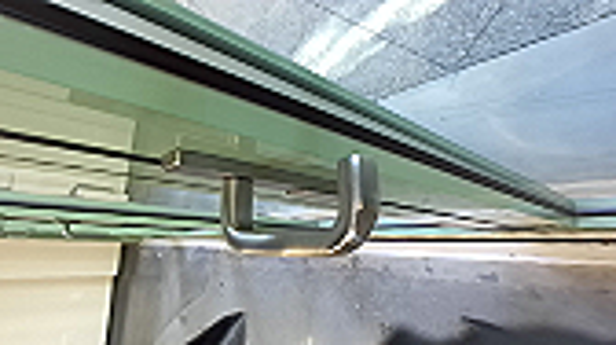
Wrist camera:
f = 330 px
Next, the distance between pixel (496,60) and the bent metal handle at (295,244). Answer in a sentence.
It comes to 1227 mm.
Next, the distance between pixel (240,108) and pixel (540,155). Answer in a sentence.
It comes to 1113 mm.
Next, the distance between pixel (394,100) and pixel (562,82). Answer in a sentence.
It comes to 588 mm.
Next, the distance between pixel (243,130) and pixel (379,269). Answer in a sentence.
It comes to 1284 mm.
Is pixel (496,60) more than 590 mm from where the picture was taken?
yep
What depth would a depth sensor at the camera report for pixel (379,269)? Tell me briefly.
Approximately 1355 mm.
